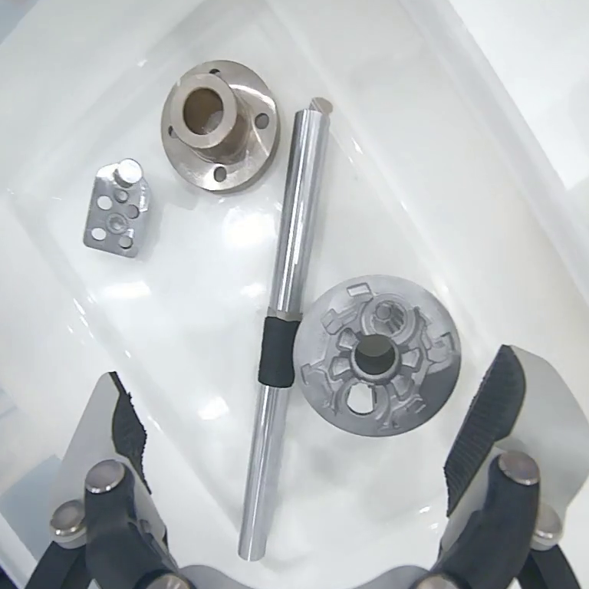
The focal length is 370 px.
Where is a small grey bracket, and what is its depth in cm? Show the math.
Pixel: (121, 192)
Opposite edges: (110, 253), (128, 159)
Apparent span = sqrt((128 - 110)**2 + (253 - 159)**2) = 96 px
Actual span ~ 4.9 cm
Depth = focal length * actual span / apparent span = 370 * 4.9 / 96 = 18.9 cm
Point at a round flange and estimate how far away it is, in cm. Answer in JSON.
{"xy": [220, 123], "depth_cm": 15.4}
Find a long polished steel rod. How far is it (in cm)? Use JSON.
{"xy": [309, 142], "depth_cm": 16.2}
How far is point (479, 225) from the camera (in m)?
0.170
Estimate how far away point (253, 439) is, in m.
0.195
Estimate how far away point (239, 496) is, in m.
0.210
